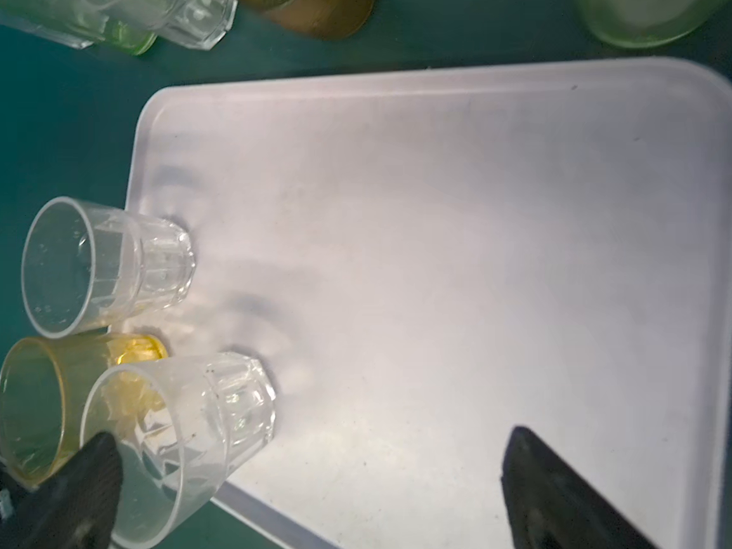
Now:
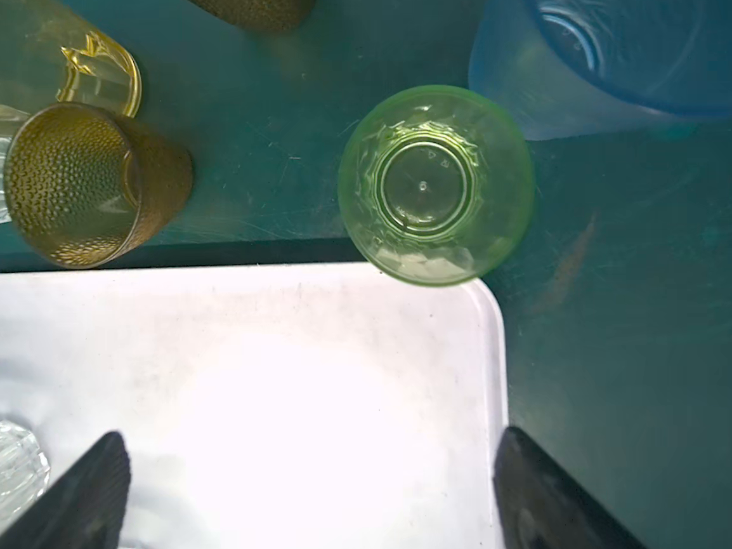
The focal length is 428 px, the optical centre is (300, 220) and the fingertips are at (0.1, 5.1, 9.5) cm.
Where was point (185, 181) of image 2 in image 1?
out of view
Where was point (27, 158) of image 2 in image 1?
out of view
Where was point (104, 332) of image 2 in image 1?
[266, 145]
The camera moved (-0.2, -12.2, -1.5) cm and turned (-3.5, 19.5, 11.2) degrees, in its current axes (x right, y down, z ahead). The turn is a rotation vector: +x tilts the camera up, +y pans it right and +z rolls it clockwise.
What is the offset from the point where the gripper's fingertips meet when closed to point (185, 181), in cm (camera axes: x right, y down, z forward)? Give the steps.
Same point in image 1: out of view, so can't triangulate
Depth by eye ≈ 25.5 cm
Right of the camera ≈ -6.9 cm
Down from the camera ≈ -2.1 cm
From the fingertips = (right, down, depth) - fingertips = (-6.9, -2.1, 25.5) - (0.1, 5.1, 9.5) = (-7.0, -7.2, 16.0) cm
Would the fingertips close on that exact spot? no
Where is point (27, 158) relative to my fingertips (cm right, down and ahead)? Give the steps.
Same point in image 1: out of view, so can't triangulate
Depth by eye ≈ 21.0 cm
Right of the camera ≈ -13.4 cm
Down from the camera ≈ -2.8 cm
From the fingertips = (right, down, depth) - fingertips = (-13.4, -2.8, 21.0) - (0.1, 5.1, 9.5) = (-13.5, -7.9, 11.5) cm
Would the fingertips close on that exact spot? no
